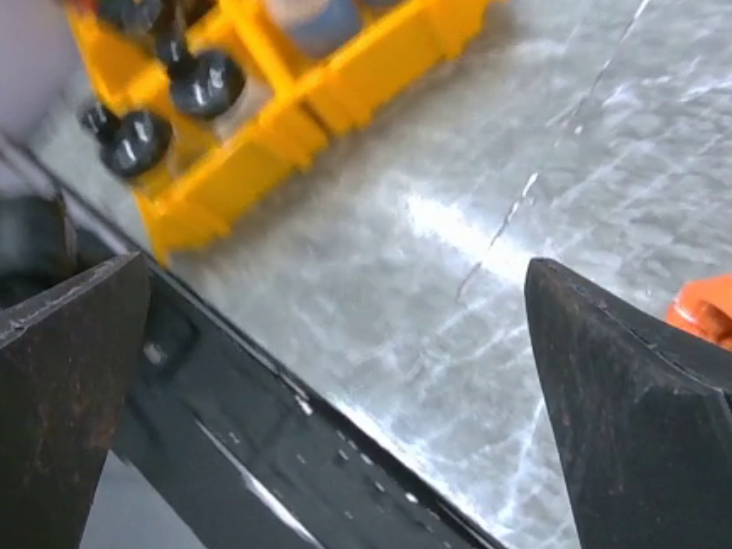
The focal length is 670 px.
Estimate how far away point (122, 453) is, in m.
0.512
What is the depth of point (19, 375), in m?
0.096
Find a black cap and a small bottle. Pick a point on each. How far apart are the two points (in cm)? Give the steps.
Black cap: pixel (142, 141), depth ≈ 49.1 cm
Small bottle: pixel (306, 0), depth ≈ 48.1 cm
Gap in the image plane ≈ 15.8 cm
Depth gap = 49.1 - 48.1 = 1.0 cm
Total distance = √(gap in the image plane² + depth gap²) = √(15.8² + 1.0²) = 15.8 cm
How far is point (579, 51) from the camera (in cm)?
49.2
